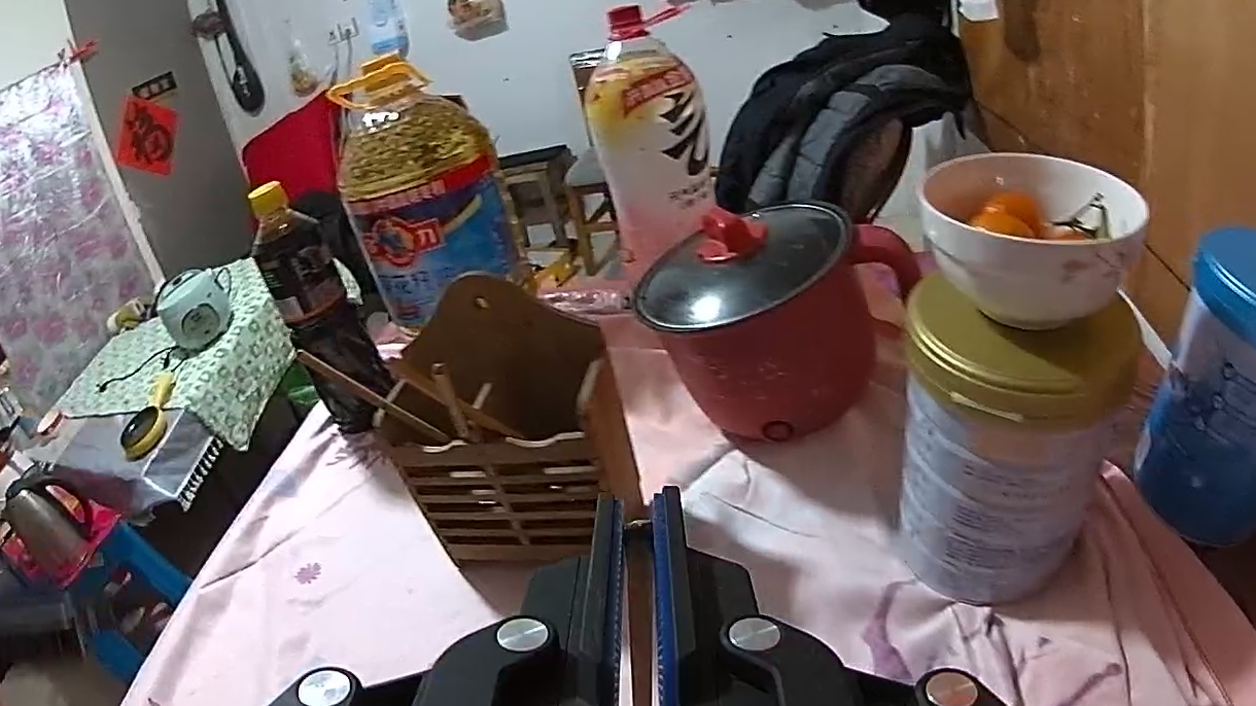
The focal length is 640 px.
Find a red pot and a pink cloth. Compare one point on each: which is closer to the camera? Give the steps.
Red pot: pixel (756, 307), depth ≈ 39.4 cm
Pink cloth: pixel (1134, 664), depth ≈ 23.9 cm
Comparison: 23.9 < 39.4
Answer: pink cloth
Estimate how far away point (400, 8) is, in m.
2.315
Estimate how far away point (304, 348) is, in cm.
56.5
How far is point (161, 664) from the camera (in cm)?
37.4
